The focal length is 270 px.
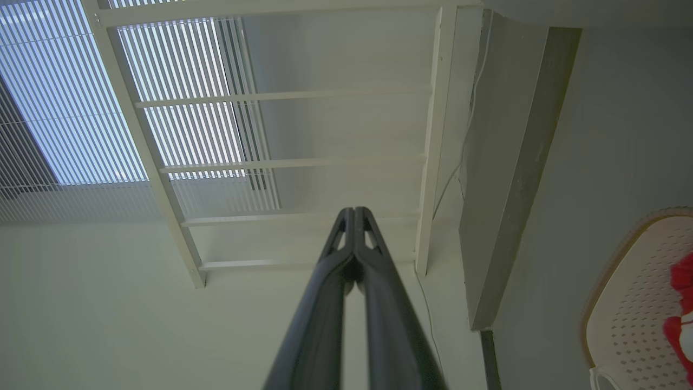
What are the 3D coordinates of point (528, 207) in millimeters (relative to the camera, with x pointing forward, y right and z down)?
(689, 478, 32)

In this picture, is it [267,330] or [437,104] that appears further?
[267,330]

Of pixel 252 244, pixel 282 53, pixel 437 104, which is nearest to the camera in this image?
pixel 437 104

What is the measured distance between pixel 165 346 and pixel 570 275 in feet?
4.12

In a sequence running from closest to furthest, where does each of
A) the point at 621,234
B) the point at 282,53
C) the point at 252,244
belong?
the point at 621,234 → the point at 282,53 → the point at 252,244

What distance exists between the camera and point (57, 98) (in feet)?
3.10

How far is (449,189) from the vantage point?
104.2 centimetres

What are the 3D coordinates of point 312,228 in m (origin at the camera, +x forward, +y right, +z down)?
(1.038, -0.133, 0.131)

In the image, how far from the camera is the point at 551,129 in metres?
0.59

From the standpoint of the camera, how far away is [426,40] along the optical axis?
831 mm

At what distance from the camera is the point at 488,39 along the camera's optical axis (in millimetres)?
715

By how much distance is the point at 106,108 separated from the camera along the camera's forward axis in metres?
0.97

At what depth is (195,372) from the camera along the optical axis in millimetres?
896

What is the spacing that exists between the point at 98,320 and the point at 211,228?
54.7cm

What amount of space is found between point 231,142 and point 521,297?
1.02m

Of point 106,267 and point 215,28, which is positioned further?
point 106,267

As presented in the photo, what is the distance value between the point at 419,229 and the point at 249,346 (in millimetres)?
717

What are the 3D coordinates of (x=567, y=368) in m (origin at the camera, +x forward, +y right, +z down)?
(0.587, 0.512, 0.402)

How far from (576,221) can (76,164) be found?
173.3 centimetres

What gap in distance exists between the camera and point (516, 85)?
0.61 m

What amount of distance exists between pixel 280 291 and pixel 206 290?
0.29 metres

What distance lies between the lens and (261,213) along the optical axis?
111.8cm

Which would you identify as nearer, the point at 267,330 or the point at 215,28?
the point at 215,28
